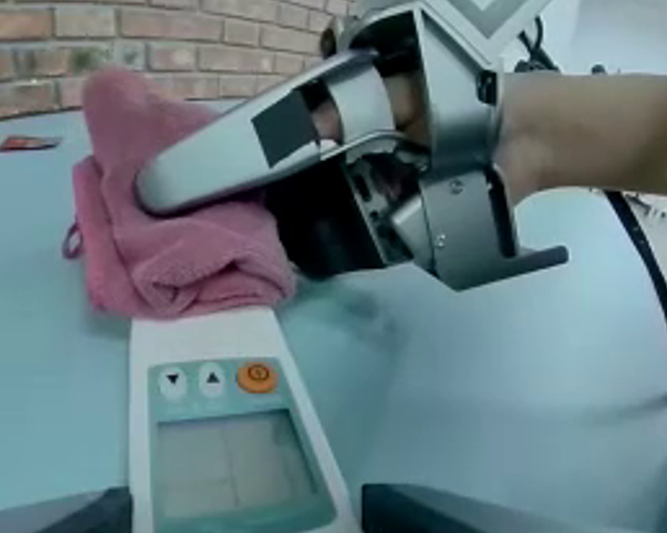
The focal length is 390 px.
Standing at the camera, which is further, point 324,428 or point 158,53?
point 158,53

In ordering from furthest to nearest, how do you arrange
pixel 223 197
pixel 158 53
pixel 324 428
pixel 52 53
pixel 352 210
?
1. pixel 158 53
2. pixel 52 53
3. pixel 352 210
4. pixel 223 197
5. pixel 324 428

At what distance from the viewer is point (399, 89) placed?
0.148m

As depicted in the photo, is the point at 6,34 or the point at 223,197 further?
the point at 6,34

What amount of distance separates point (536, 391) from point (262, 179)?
0.149 metres

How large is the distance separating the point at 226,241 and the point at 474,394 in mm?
120

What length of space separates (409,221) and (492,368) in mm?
78

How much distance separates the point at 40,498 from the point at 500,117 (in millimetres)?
192

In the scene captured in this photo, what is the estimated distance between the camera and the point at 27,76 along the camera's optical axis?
1.498ft

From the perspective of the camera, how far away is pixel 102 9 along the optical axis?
0.516 meters

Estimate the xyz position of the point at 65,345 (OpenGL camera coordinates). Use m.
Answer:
(-0.104, -0.030, -0.127)

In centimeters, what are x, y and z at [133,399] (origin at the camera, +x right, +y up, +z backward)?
(-6.0, -4.1, -10.4)

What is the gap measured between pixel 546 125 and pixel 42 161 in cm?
39.5

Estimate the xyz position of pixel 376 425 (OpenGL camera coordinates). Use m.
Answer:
(0.016, -0.056, -0.134)

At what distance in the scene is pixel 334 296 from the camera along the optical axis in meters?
0.202

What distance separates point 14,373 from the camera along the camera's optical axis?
108 millimetres

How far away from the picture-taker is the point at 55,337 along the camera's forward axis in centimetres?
12.9

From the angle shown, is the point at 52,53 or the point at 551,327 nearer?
the point at 551,327

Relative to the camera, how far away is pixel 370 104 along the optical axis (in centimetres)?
14.5

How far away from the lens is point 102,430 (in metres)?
0.102

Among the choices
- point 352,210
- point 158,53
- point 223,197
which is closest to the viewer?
point 223,197

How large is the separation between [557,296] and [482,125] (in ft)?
0.555

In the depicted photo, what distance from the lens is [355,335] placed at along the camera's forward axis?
0.582ft
